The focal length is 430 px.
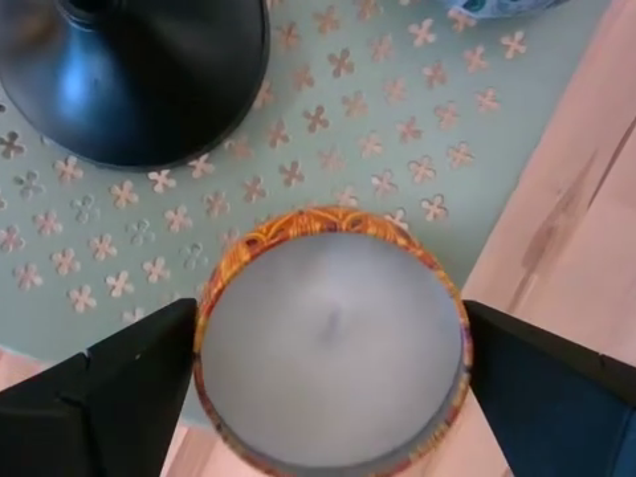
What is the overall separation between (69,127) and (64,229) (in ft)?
0.10

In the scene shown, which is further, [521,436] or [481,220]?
[481,220]

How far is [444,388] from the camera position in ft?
0.32

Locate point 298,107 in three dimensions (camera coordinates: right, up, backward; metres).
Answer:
(-0.005, 0.036, -0.117)

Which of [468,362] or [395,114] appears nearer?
[468,362]

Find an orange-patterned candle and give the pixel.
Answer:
(329,351)

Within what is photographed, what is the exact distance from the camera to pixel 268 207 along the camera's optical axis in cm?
12.0

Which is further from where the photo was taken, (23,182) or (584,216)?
(584,216)

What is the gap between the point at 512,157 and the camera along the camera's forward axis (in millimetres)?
125

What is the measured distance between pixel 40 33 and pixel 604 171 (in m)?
0.32

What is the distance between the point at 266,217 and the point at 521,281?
232 millimetres

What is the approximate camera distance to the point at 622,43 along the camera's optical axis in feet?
0.91

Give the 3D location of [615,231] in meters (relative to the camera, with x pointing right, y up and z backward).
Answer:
(0.196, 0.005, -0.295)

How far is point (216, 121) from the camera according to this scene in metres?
0.11

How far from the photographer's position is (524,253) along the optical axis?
291mm

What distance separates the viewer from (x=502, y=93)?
0.12 m

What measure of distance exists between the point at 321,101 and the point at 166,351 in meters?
0.08

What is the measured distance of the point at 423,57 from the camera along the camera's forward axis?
0.12 meters
